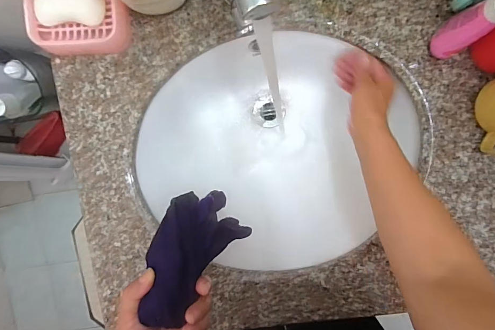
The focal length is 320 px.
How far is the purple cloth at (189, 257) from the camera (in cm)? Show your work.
Edges: (226, 197), (138, 318)
Real span ≈ 16.5 cm
Span in pixels = √((226 - 138)² + (318 - 197)²) = 150 px
Distance from the camera = focal length · real span / span in pixels = 320 · 16.5 / 150 = 35.2 cm
